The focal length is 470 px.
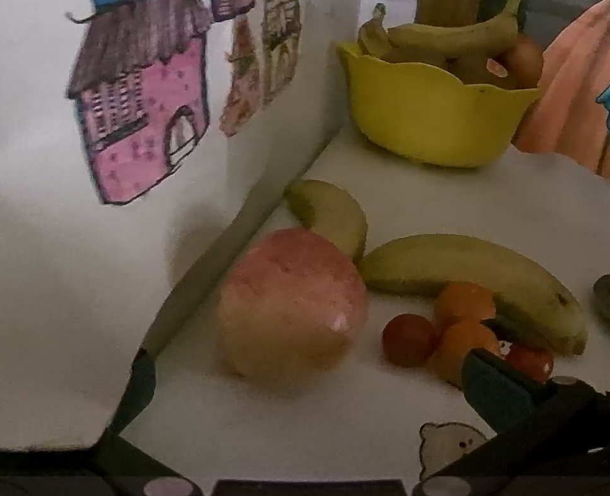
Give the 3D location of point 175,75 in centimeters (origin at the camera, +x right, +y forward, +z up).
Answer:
(-5.0, 17.2, 6.7)

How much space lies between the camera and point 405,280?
253 millimetres

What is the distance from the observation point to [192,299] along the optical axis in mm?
237

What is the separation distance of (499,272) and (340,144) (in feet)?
0.890

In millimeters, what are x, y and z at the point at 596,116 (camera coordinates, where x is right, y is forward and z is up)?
(513, 701, 230)

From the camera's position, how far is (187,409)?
181 millimetres

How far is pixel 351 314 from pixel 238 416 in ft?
0.208

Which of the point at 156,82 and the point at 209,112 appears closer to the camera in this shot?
the point at 156,82

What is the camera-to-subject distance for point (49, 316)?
12.2 cm

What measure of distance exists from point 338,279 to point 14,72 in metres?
0.127

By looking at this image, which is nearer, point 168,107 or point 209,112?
point 168,107

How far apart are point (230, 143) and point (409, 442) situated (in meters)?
0.158

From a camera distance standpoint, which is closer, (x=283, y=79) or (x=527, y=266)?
(x=527, y=266)

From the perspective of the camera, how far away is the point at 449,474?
67 mm

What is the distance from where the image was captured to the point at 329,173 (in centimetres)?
41.1

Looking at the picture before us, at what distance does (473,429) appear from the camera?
187 mm

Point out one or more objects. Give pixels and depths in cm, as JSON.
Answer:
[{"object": "white table", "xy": [239, 435], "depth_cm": 17.4}, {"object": "pink apple", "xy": [291, 304], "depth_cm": 16.5}]

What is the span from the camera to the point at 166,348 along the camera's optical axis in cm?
20.8
